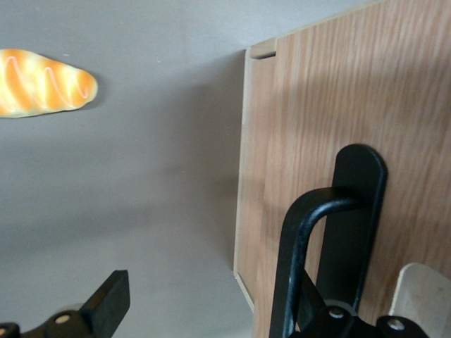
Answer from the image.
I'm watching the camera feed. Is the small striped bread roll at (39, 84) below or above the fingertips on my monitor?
above

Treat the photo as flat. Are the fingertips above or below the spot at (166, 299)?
above

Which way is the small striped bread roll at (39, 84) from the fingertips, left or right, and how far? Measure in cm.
17.0 cm left

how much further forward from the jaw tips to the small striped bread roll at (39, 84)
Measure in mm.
124 mm

